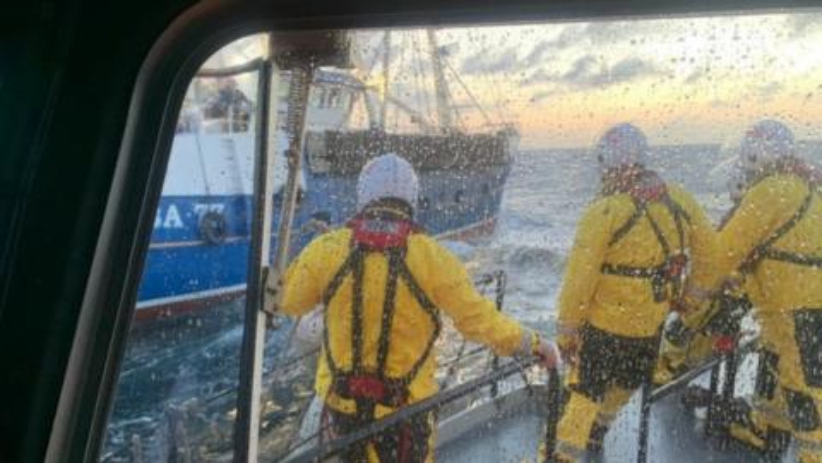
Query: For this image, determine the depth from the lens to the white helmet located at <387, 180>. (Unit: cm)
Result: Approximately 445 centimeters
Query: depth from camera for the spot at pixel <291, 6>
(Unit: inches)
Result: Approximately 158 inches
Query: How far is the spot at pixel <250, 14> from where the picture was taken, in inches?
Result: Approximately 161 inches
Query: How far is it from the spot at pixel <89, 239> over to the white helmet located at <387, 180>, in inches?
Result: Approximately 43 inches
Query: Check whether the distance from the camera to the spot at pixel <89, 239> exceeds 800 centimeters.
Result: No
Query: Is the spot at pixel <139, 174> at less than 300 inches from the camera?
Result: Yes
